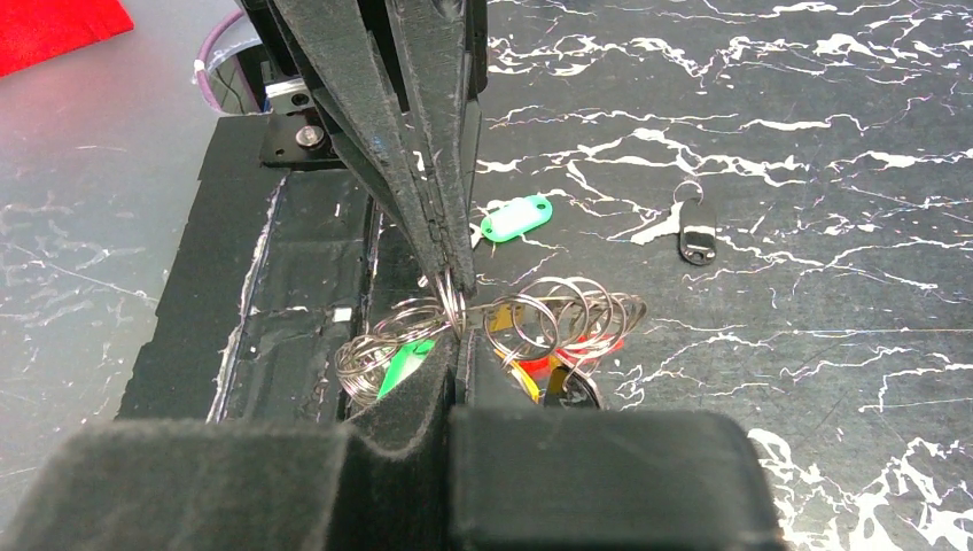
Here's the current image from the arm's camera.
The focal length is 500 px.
Q: State whether the gripper appears to the left or right of the small green tag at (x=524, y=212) in the photo.
A: left
Q: With fingertips that can travel 6 inches in a straight line, would the gripper fail to reach the small silver key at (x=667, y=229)? Yes or no?
A: yes
Q: Looking at this image, if the gripper moves 8 inches forward, will the fingertips travel beyond the small green tag? Yes or no?
A: yes
